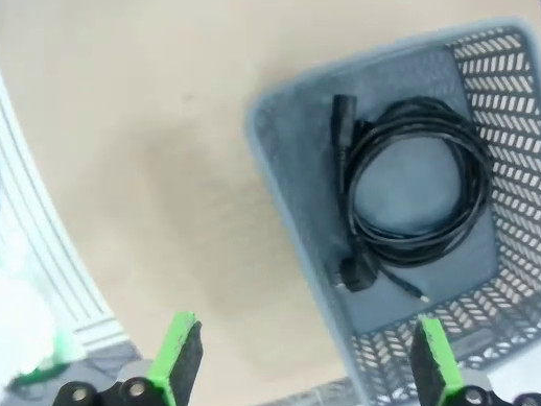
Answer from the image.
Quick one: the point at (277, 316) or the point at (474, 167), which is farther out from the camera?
The point at (277, 316).
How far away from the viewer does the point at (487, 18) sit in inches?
I'd say 12.5 in.
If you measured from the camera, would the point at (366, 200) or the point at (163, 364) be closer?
The point at (163, 364) is closest.
